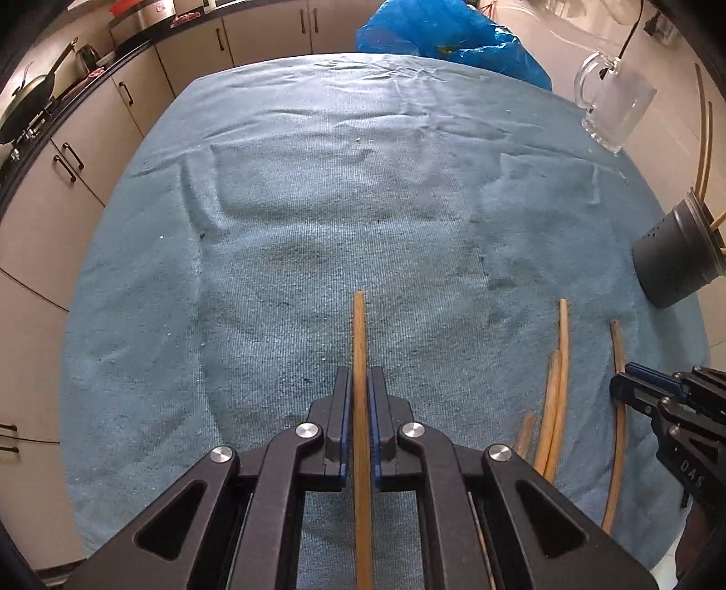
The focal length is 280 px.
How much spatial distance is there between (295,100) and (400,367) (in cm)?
25.7

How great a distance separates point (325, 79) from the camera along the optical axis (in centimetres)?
23.3

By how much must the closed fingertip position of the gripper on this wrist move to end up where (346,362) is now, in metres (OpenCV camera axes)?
(-0.006, -0.007, -0.001)

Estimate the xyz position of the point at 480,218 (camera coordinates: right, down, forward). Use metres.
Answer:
(0.079, -0.056, 0.165)

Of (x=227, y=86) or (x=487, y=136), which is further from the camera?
(x=227, y=86)

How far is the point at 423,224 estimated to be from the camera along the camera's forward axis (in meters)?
0.160

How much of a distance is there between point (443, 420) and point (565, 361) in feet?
0.272

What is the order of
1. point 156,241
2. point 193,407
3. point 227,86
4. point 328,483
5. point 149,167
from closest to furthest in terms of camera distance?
point 328,483
point 193,407
point 156,241
point 149,167
point 227,86

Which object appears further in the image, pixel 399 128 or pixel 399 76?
pixel 399 76

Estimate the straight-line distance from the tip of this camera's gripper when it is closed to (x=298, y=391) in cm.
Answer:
3.0

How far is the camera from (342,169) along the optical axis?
6.90 inches

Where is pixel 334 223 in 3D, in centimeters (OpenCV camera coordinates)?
(-1.5, -4.7, 15.8)

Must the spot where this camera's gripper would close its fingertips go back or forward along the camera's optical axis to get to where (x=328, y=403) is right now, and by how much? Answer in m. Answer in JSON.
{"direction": "back", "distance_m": 0.035}

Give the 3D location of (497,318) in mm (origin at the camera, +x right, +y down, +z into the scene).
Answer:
(75, 8, 141)

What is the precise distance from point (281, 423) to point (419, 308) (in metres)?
0.089

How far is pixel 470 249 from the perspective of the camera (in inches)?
6.13

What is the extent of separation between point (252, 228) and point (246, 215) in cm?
1.3

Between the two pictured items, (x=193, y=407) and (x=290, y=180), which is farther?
(x=290, y=180)

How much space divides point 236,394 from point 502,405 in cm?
13.4

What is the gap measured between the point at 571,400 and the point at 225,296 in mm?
209

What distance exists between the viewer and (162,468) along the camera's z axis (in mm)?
102

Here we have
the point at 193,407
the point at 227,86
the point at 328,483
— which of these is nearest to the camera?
the point at 328,483

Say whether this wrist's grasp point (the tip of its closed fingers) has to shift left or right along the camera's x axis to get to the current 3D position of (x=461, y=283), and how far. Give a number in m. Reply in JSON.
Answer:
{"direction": "right", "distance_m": 0.056}

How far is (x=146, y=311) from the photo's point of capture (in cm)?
13.3

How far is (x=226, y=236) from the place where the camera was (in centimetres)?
15.3

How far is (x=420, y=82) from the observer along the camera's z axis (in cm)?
23.8

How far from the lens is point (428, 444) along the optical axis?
7.1 cm
